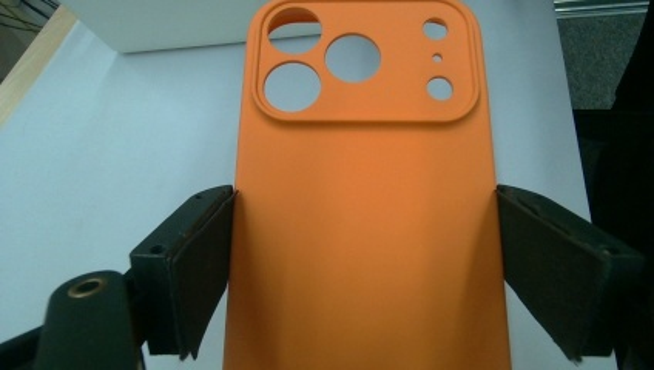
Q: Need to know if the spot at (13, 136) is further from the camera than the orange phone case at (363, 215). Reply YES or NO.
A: YES
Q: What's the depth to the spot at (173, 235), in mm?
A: 67 millimeters
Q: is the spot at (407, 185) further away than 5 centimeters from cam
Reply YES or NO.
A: YES
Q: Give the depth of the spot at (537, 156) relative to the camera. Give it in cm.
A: 20.2 centimeters
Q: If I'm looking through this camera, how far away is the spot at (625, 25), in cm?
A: 90.9 centimeters
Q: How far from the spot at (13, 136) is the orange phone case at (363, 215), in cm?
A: 40.4 centimeters
